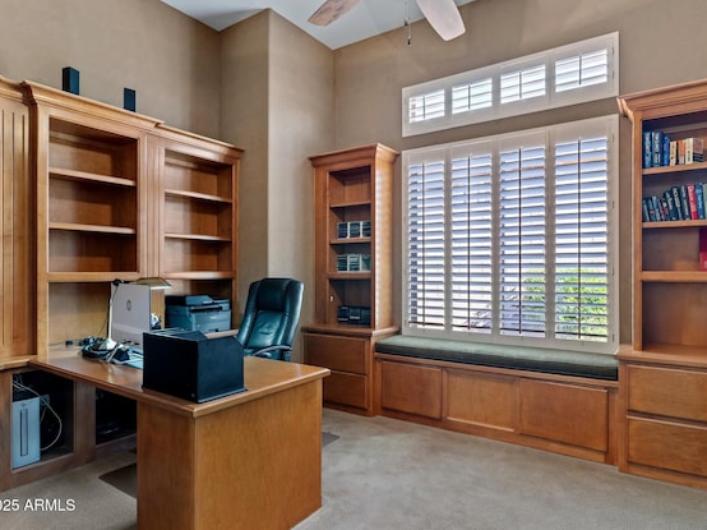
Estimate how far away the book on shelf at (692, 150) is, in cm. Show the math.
Opposite edges: (693, 137), (693, 163)
Actual size ≈ 16.6 cm
Size in pixels = 163 - 137 = 26 px
Focal length ≈ 430 px
Depth = focal length * actual size / size in pixels = 430 * 16.6 / 26 = 274.5 cm
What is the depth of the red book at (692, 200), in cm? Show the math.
Opposite edges: (690, 184), (694, 220)
Actual size ≈ 23.4 cm
Size in pixels = sqrt((694 - 690)^2 + (220 - 184)^2) = 36 px
Depth = focal length * actual size / size in pixels = 430 * 23.4 / 36 = 279.5 cm
